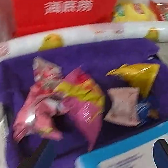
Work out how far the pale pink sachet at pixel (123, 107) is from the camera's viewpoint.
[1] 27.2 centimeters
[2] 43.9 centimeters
[1] 27.2 centimeters
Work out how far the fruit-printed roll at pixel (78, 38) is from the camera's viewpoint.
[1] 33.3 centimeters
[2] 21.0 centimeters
[1] 33.3 centimeters
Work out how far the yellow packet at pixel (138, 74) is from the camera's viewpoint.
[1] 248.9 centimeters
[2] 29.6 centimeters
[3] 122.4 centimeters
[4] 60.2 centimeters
[2] 29.6 centimeters
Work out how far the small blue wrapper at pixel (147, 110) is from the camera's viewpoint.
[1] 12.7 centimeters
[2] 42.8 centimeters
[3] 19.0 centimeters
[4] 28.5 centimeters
[4] 28.5 centimeters
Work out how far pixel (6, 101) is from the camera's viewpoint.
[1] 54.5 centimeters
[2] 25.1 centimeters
[2] 25.1 centimeters
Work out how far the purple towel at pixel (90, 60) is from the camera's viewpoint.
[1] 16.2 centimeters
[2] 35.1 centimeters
[2] 35.1 centimeters
